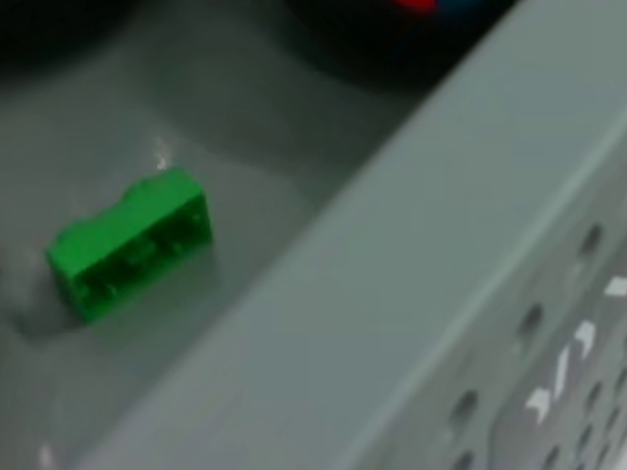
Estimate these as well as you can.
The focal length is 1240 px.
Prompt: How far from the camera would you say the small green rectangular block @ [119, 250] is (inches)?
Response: 9.3

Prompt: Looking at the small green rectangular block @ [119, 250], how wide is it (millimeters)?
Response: 17

